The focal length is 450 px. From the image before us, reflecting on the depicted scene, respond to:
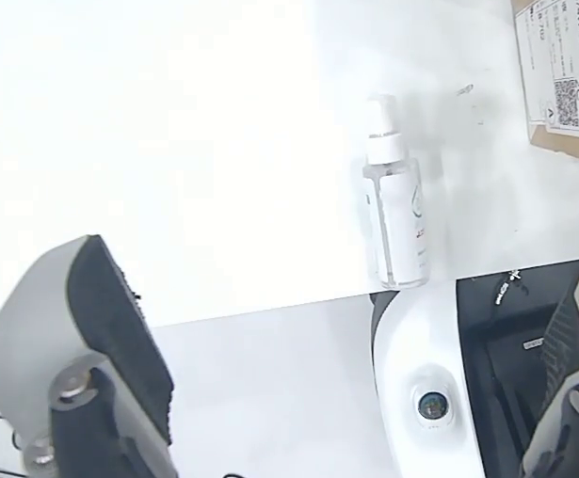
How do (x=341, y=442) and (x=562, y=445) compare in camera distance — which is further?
(x=341, y=442)

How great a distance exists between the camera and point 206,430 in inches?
46.58

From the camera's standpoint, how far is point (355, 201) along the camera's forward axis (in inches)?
14.05

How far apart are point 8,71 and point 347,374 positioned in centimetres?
92.2

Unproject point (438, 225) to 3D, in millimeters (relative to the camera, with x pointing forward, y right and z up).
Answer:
(352, 119, 11)

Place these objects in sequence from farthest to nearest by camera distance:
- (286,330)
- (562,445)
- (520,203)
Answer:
(286,330) → (520,203) → (562,445)

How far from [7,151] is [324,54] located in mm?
266

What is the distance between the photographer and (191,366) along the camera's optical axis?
113.6 cm

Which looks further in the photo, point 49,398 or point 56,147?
point 56,147

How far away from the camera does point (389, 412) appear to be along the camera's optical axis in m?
0.73

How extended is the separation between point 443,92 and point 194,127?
0.19 m

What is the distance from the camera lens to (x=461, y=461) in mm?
713

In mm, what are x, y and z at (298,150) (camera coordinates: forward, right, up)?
(352, 8, 69)

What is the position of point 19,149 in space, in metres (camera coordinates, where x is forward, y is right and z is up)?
(0.383, -0.215, 0.072)

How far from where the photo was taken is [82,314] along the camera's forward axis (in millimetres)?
96

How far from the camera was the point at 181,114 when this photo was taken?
0.36m

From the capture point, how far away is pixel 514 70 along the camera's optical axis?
309 mm

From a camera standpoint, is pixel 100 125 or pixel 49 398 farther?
pixel 100 125

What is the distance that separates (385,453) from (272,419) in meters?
0.31

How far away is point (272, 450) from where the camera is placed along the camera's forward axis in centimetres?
117.2

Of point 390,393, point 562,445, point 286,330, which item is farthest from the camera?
point 286,330

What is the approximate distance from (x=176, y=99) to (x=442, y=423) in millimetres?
614
